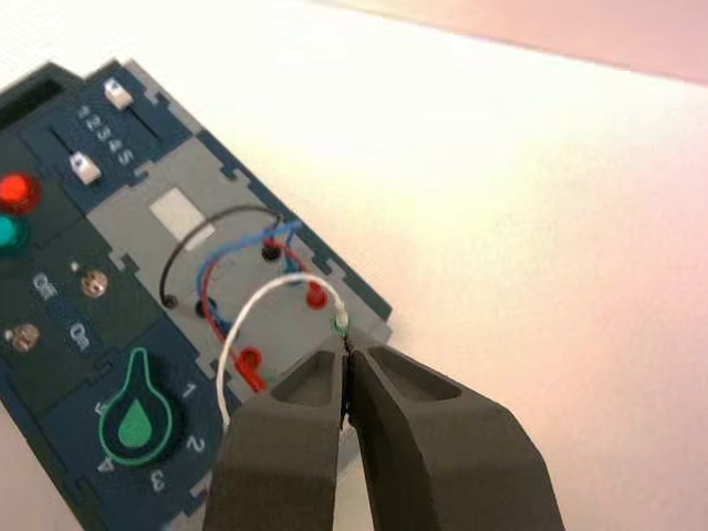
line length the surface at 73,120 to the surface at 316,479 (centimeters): 37.7
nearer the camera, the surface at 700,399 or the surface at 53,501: surface at 53,501
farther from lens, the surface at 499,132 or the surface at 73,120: surface at 499,132
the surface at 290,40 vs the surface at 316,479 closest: surface at 316,479
